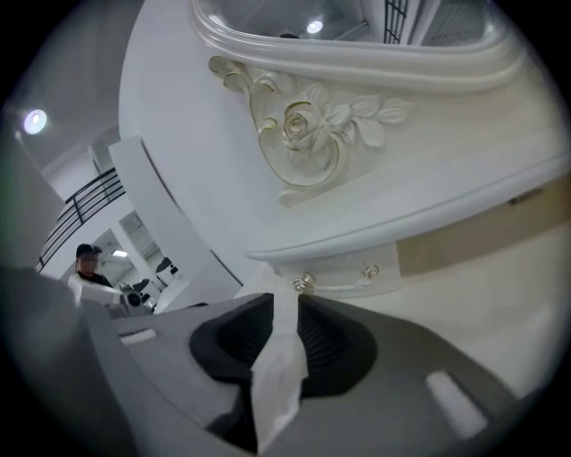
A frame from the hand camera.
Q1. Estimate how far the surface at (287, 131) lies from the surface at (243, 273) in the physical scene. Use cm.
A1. ~79 centimeters

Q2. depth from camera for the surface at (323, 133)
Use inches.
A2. ~6 inches

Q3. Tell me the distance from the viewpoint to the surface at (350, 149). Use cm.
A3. ~15 centimeters

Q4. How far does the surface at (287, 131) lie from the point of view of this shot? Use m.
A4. ~0.16 meters

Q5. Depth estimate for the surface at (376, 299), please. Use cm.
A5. ~11 centimeters

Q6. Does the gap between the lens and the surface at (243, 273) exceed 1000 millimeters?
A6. no

